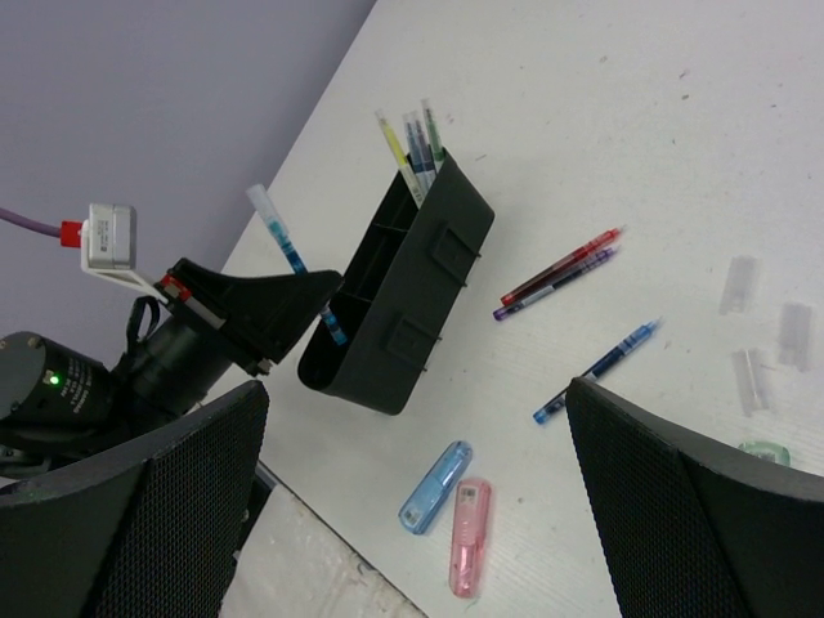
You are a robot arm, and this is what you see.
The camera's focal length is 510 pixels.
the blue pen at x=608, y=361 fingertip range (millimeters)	277
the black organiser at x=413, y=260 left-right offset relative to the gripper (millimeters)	left: 6
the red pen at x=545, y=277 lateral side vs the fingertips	right
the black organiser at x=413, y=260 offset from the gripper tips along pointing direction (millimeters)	238
